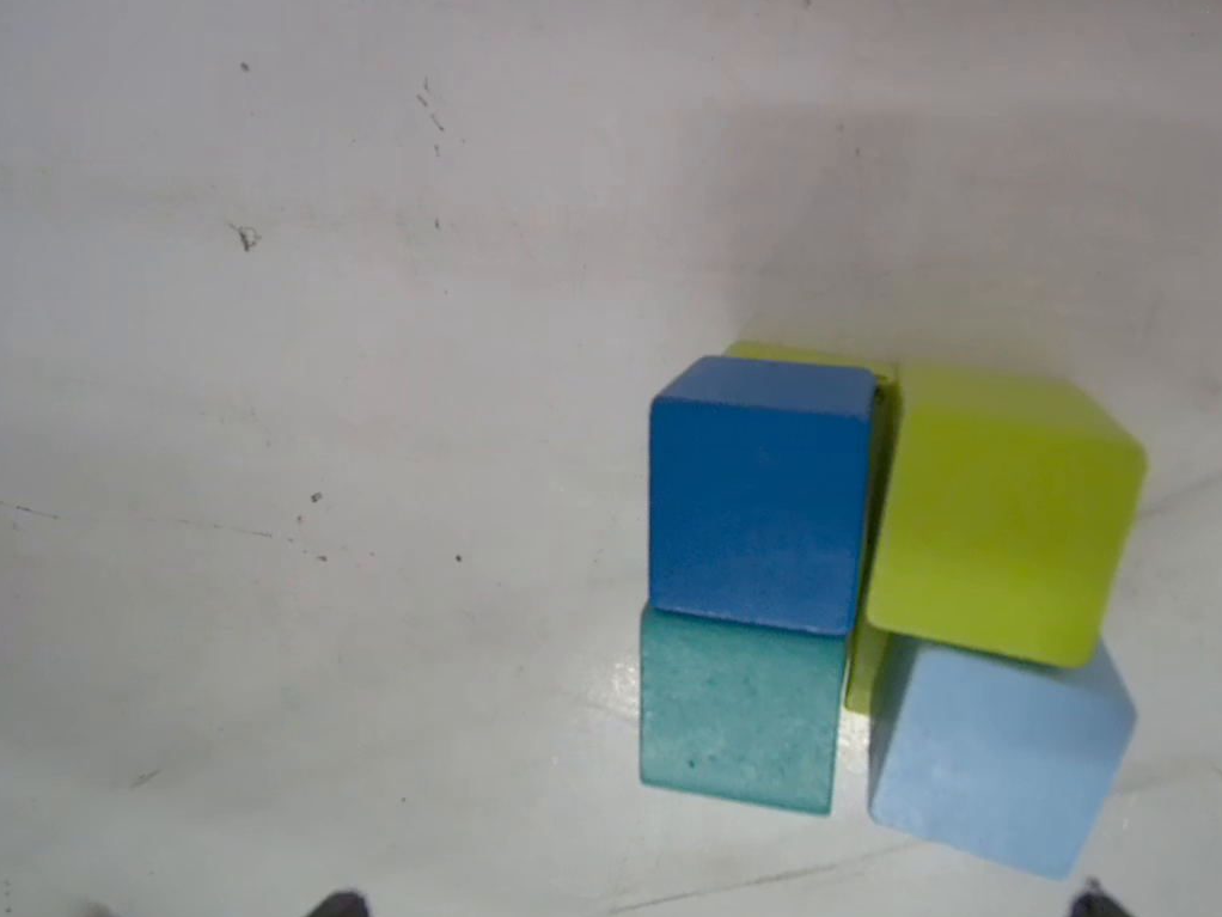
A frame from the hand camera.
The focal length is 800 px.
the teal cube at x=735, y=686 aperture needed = 3.0 cm.
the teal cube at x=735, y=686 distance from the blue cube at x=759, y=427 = 3.8 cm.
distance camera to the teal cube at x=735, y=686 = 12.0 cm.
